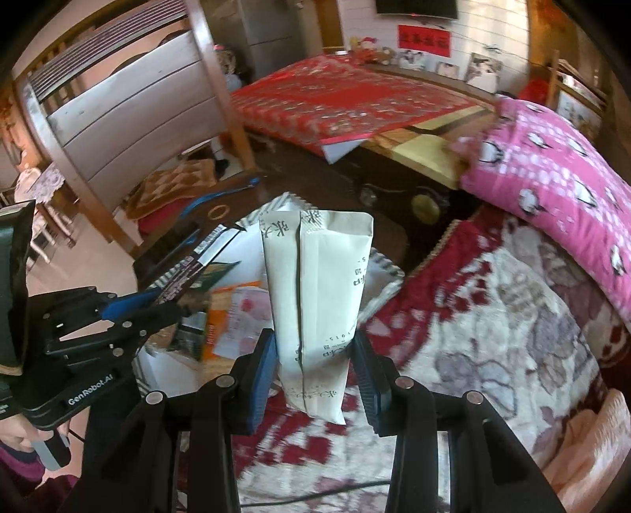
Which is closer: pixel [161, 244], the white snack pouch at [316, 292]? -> the white snack pouch at [316, 292]
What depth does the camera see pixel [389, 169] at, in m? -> 0.534 metres
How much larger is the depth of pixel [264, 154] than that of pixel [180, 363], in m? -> 0.786 metres
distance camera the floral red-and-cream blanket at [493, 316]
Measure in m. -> 0.239 metres
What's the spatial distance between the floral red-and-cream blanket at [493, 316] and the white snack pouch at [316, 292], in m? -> 0.272 metres
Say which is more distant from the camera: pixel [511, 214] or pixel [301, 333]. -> pixel [511, 214]
